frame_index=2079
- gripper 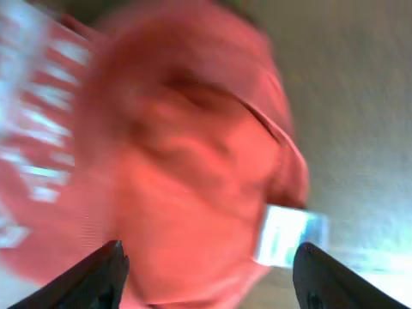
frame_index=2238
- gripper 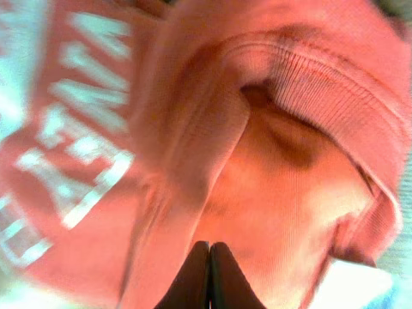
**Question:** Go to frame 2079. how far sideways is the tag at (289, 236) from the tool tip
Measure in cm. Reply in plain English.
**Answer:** Laterally, the tag at (289, 236) lies away from the gripper tips by 5.6 centimetres to the right.

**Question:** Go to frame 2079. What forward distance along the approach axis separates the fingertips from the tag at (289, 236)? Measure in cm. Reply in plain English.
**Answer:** The gripper's remaining advance to be level with the tag at (289, 236) is 8.2 centimetres.

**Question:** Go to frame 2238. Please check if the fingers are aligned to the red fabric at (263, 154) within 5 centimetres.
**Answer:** Yes.

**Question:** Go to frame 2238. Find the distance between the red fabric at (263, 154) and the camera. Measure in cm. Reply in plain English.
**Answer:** The camera's distance to the red fabric at (263, 154) comes out to 13.9 centimetres.

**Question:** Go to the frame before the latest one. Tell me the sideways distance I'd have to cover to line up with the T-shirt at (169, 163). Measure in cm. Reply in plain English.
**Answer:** I need to move sideways to line up with the T-shirt at (169, 163), and the move is 2.6 centimetres to the left.

